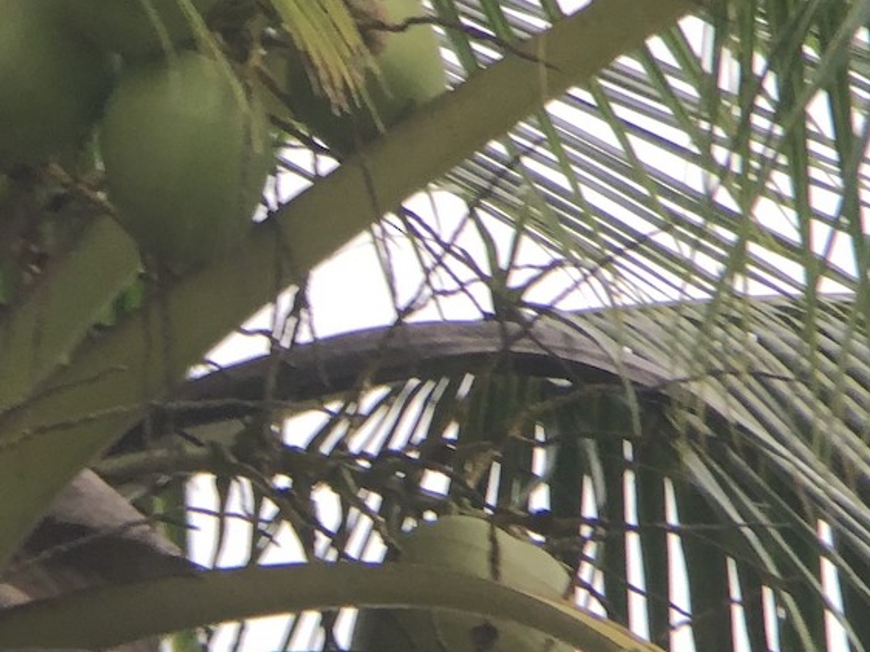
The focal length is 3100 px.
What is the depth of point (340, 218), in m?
2.934
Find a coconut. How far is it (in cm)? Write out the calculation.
Location: (464, 626)
Edge pixels: (356, 648), (555, 558)
Size in the image = √((555 - 356)² + (648 - 558)²) = 218 px
Real size ≈ 21.7 cm
Distance from the camera = focal length · real size / size in the image = 3100 · 21.7 / 218 = 308.6 cm
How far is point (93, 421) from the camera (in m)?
2.874
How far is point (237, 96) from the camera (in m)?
2.784
